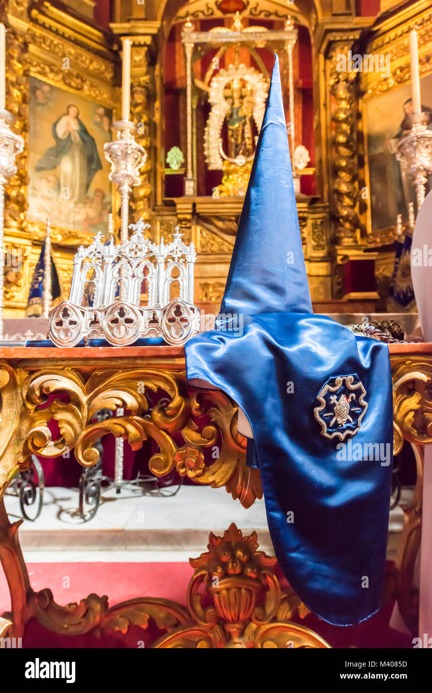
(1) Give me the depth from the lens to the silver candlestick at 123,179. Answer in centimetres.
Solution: About 173.3 cm.
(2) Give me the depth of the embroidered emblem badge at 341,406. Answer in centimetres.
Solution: About 95.5 cm.
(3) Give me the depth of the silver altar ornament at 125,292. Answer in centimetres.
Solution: About 116.2 cm.
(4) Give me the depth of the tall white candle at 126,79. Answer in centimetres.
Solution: About 165.5 cm.
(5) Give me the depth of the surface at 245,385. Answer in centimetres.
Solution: About 93.4 cm.
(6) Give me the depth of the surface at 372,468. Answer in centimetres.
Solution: About 97.4 cm.
